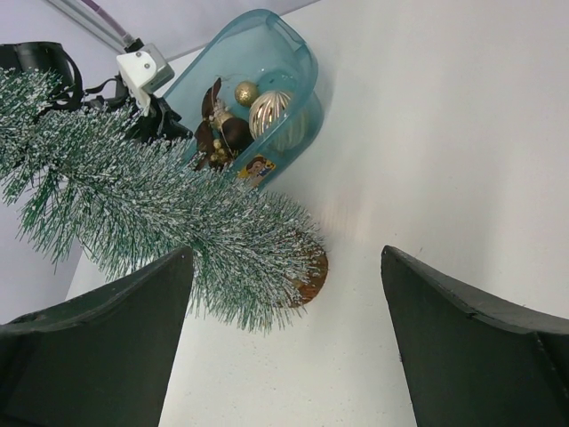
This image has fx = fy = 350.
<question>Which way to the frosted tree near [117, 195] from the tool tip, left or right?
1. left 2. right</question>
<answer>1</answer>
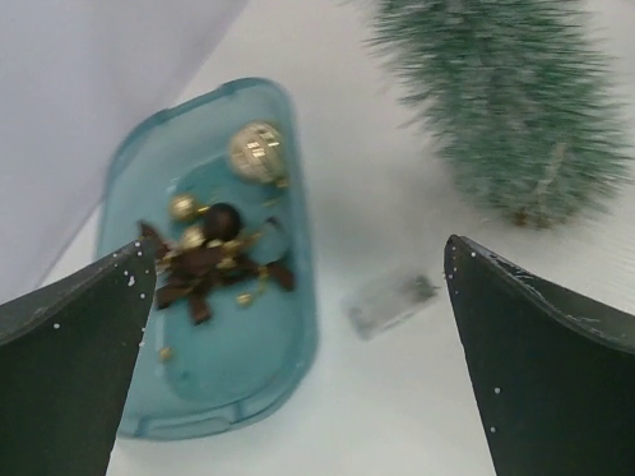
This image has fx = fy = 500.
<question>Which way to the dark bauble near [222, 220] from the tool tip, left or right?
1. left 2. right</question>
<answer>1</answer>
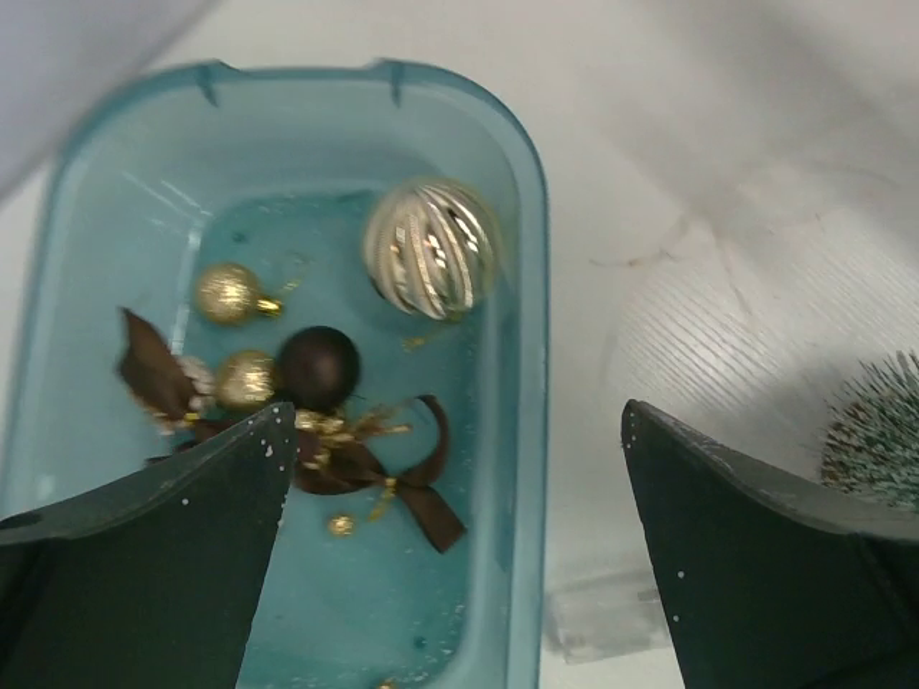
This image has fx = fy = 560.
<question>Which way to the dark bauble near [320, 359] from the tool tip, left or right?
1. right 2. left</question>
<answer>2</answer>
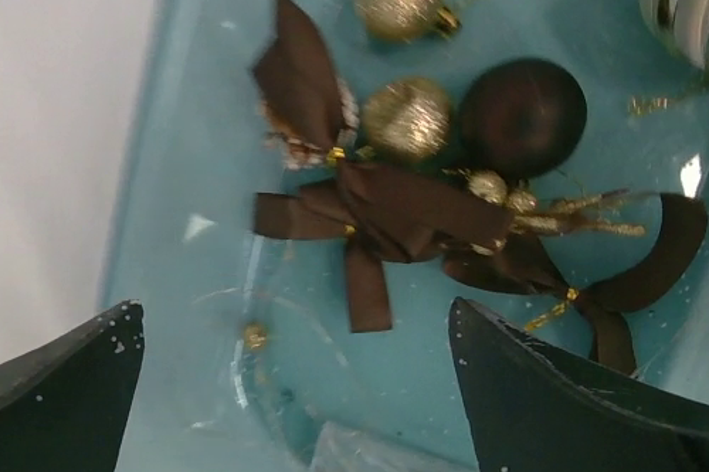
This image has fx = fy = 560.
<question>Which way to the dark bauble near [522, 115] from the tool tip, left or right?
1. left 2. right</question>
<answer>2</answer>
